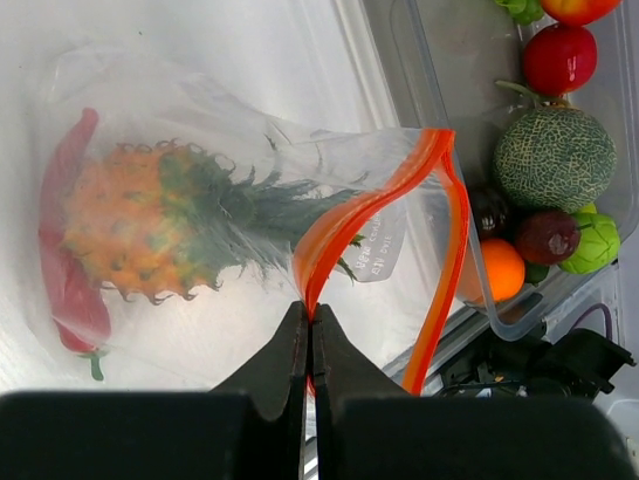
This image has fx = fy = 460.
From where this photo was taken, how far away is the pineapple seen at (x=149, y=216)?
33.0 cm

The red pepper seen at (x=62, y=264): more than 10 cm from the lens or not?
yes

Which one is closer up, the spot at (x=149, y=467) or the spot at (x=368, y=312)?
the spot at (x=149, y=467)

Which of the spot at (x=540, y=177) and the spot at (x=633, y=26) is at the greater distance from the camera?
the spot at (x=633, y=26)

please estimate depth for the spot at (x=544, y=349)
54.1 cm

